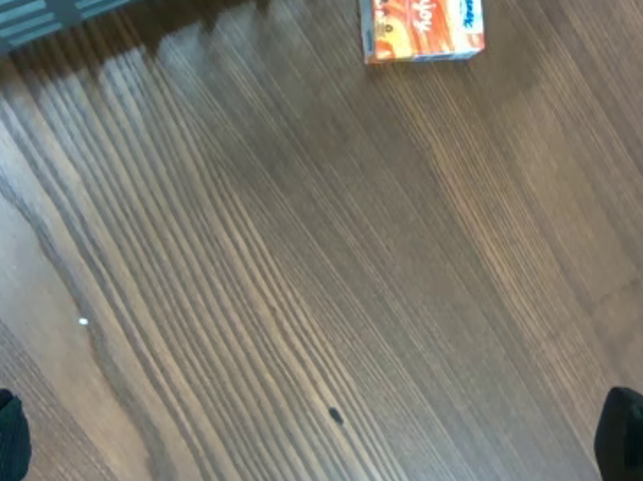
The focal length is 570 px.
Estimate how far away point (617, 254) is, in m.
0.41
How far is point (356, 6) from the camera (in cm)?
36.5
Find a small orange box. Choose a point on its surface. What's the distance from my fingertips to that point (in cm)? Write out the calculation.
Where the fingertips would meet: at (306, 420), depth ≈ 9.5 cm
Small orange box: at (420, 4), depth ≈ 34.4 cm
Forward = object depth - fingertip depth = 34.4 - 9.5 = 24.9 cm
Right of the fingertips ≈ 6.6 cm
Down from the fingertips ≈ -16.3 cm
Straight-line distance = √(forward² + right² + down²) = √(24.9² + 6.6² + (-16.3)²) = 30.5 cm
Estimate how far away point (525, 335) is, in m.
0.40
